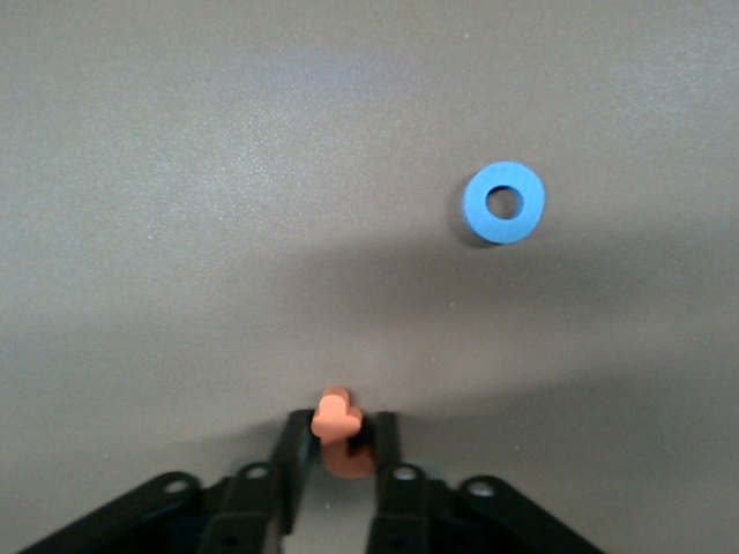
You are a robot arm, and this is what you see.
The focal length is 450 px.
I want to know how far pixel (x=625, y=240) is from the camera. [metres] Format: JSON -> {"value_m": 0.144}
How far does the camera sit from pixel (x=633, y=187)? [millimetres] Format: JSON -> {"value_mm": 142}
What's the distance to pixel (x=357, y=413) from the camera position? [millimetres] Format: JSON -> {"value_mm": 151}
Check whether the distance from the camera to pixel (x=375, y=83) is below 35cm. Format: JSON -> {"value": true}
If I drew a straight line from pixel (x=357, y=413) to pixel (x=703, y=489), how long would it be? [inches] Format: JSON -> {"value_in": 4.9}
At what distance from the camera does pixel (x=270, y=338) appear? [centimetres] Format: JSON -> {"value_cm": 15.3}
